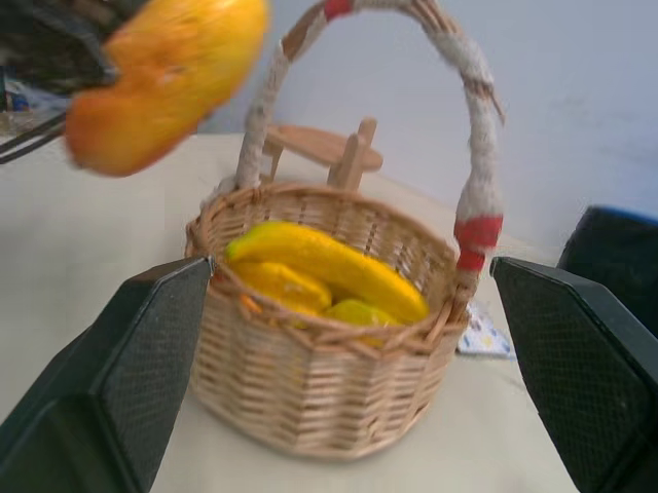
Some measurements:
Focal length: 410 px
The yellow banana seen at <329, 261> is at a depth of 0.331 meters.
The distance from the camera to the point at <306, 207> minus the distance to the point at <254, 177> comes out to 0.052 meters.
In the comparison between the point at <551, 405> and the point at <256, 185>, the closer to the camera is the point at <551, 405>.
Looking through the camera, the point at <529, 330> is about 0.084 meters away.
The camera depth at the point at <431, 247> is 0.365 meters.
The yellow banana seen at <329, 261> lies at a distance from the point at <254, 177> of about 0.090 meters.
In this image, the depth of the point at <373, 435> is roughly 0.245 meters.
